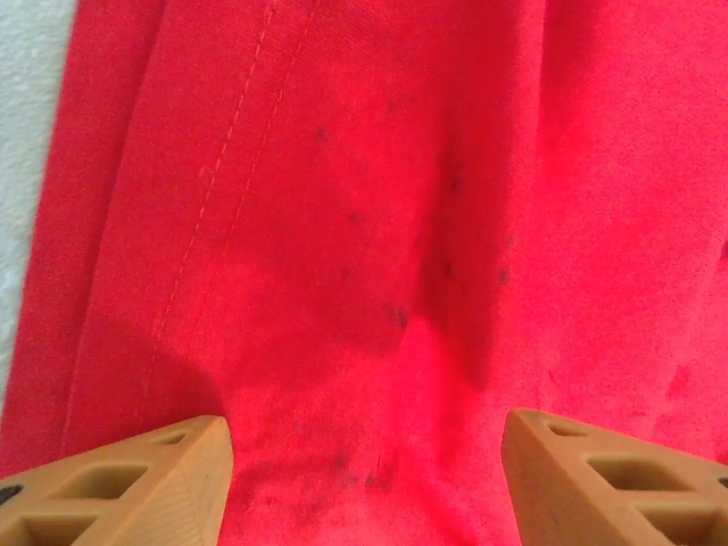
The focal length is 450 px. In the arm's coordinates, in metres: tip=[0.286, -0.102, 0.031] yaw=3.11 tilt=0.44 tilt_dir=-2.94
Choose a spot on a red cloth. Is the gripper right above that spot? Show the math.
Red cloth: pixel (360, 228)
Going straight down, the gripper lands at: (349, 411)
Offset right in the picture ≈ 0.004 m
Offset up in the picture ≈ 0.041 m
Picture right, in the arm's axes = (cos(yaw), sin(yaw)) = (cos(3.11), sin(3.11)) = (-1.000, 0.032)
Picture up, in the arm's axes = (-sin(yaw), cos(yaw)) = (-0.032, -1.000)
Move = offset right · picture right + offset up · picture up = 0.004 · (-1.000, 0.032) + 0.041 · (-0.032, -1.000) = (-0.005, -0.041) m
Target = tip + move = (0.286, -0.102) + (-0.005, -0.041) = (0.281, -0.143) m
Length of the move = √((-0.005)² + (-0.041)²) = 0.041 m
Lined up (within 0.02 m)? 0.041 ≥ 0.02, so no
